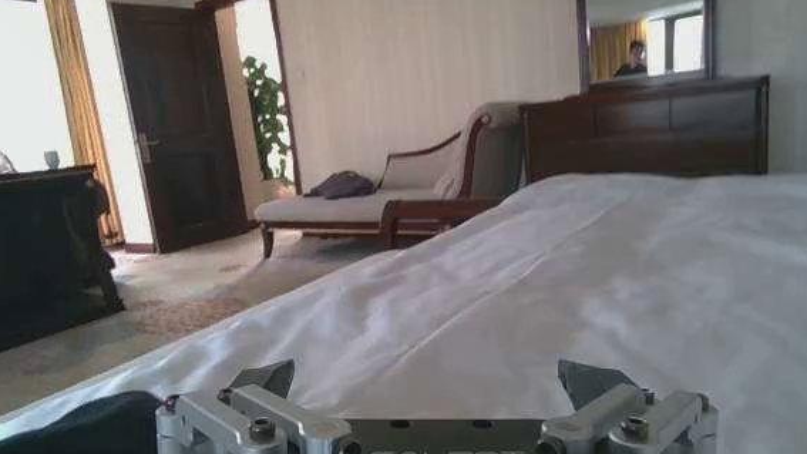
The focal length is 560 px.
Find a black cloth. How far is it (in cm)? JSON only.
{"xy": [345, 185], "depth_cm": 378.3}
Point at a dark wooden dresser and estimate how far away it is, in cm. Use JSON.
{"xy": [32, 264], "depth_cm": 288.3}
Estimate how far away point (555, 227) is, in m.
0.914
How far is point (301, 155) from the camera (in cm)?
458.7
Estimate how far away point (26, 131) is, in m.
4.279
